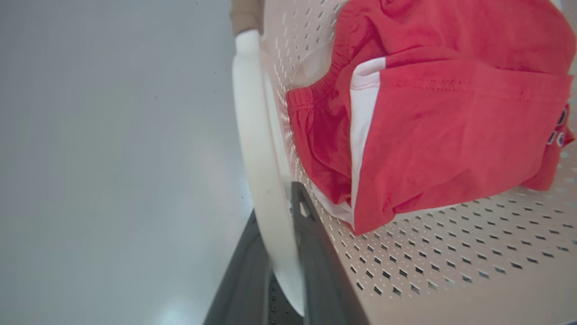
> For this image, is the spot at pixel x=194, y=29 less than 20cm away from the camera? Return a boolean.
false
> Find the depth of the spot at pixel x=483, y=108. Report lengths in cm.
about 13.8cm
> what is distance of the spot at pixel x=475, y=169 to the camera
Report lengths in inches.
about 5.9in
